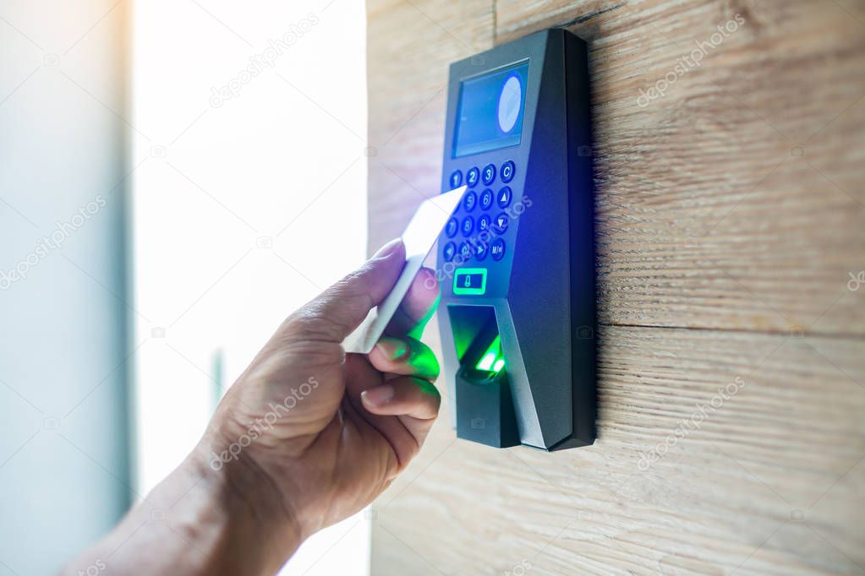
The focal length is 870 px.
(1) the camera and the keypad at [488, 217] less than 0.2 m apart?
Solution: No.
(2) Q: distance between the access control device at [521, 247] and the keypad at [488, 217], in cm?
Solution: 2.4 cm.
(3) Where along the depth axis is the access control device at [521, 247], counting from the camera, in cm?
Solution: 36.1 cm.
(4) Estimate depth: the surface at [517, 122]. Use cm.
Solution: 37.3 cm.
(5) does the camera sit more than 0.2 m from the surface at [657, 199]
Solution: Yes.
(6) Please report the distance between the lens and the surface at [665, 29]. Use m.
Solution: 0.353 m.
